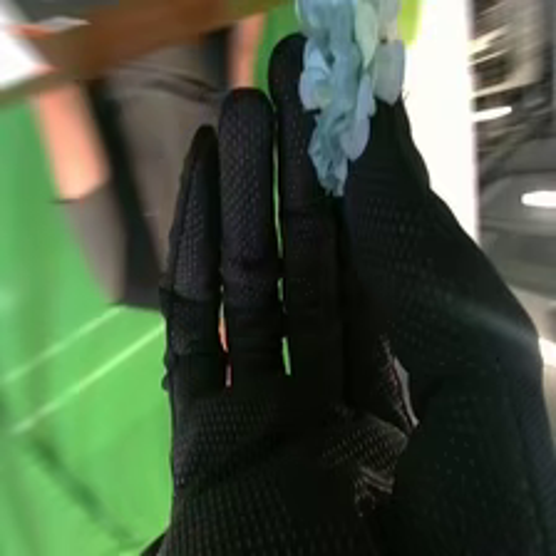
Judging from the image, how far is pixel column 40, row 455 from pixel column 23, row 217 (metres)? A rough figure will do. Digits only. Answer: 0.54
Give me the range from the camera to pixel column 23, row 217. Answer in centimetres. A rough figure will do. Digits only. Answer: 105
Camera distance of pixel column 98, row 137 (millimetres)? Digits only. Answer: 643
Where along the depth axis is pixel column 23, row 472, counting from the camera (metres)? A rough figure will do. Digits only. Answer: 1.11
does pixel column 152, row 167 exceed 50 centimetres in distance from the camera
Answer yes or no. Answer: yes
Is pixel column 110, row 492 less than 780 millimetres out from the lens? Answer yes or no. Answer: no
